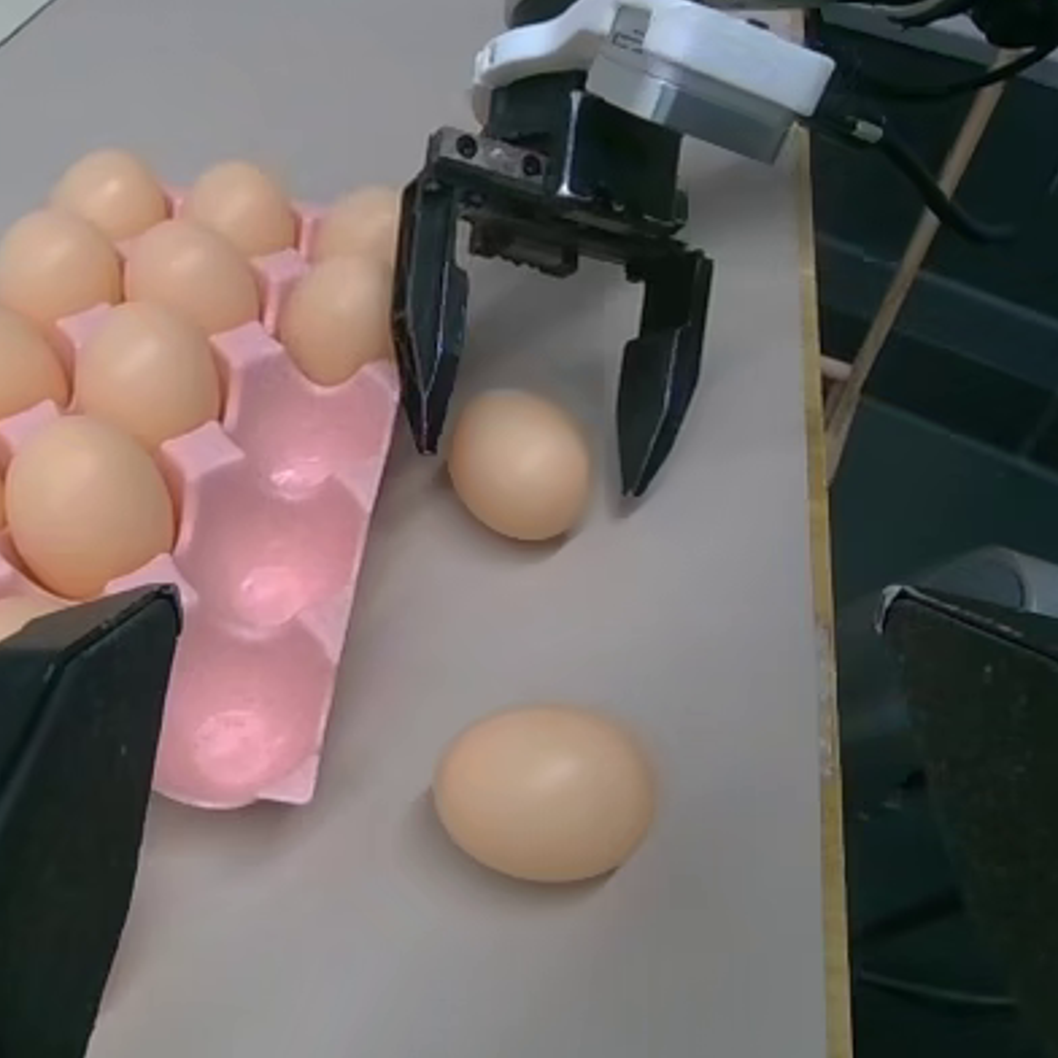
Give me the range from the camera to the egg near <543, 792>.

approx. 21.9 cm

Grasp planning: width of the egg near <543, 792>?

approx. 4.7 cm

